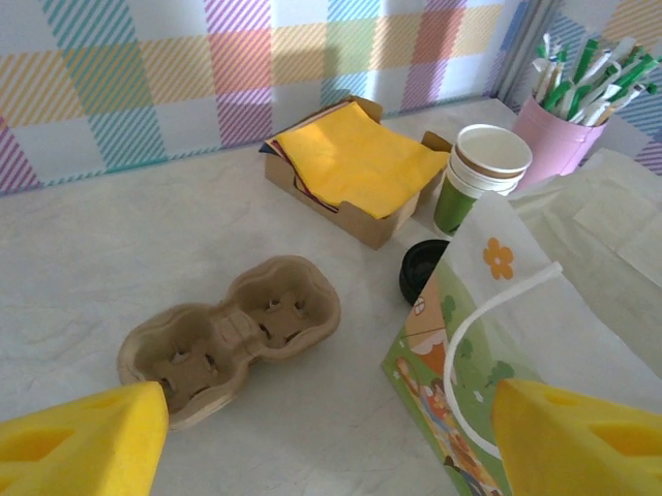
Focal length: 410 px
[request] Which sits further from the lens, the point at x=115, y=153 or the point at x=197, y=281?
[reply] point at x=115, y=153
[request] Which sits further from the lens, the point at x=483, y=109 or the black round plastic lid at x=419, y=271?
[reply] point at x=483, y=109
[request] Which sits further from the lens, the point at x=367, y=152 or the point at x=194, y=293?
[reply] point at x=367, y=152
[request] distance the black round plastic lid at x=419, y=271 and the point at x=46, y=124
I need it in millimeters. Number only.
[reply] 510
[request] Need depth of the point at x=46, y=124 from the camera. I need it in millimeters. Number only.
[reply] 520
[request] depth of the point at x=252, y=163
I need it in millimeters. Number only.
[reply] 628
